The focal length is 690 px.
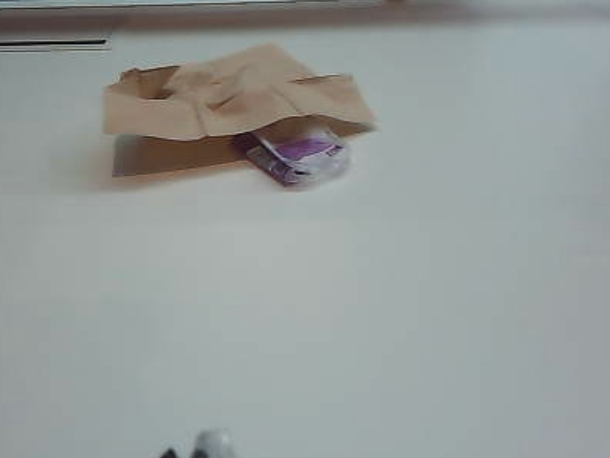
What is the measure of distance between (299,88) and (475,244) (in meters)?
0.191

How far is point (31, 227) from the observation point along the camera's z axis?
1.346 ft

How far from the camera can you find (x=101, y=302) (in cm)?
35.2

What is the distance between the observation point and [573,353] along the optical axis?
0.327 metres

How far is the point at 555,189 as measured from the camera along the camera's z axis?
0.448 metres

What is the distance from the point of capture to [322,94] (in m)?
0.520

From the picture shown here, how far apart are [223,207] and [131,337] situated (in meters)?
0.122

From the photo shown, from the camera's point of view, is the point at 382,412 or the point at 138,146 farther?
the point at 138,146

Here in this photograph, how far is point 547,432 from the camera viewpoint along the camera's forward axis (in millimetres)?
290

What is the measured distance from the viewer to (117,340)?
329 millimetres

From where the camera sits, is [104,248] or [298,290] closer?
[298,290]

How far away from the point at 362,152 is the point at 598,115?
0.190 metres

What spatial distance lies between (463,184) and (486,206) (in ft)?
0.090

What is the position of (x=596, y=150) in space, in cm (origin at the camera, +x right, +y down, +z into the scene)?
(19.9, -5.4, 49.3)

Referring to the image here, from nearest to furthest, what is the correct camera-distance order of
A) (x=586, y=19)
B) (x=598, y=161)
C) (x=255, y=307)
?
1. (x=255, y=307)
2. (x=598, y=161)
3. (x=586, y=19)

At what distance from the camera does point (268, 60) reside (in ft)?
2.019

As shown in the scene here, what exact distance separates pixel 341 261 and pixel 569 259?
0.121 metres

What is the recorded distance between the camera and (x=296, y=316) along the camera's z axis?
1.134 feet

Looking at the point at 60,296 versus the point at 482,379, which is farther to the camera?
the point at 60,296

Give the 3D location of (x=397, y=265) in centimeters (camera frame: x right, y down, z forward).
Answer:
(5.0, 2.0, 38.1)

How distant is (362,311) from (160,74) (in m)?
0.300

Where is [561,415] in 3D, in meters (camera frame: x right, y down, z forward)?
(0.104, 0.075, 0.297)

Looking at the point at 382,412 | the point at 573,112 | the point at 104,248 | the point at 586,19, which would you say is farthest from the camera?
the point at 586,19
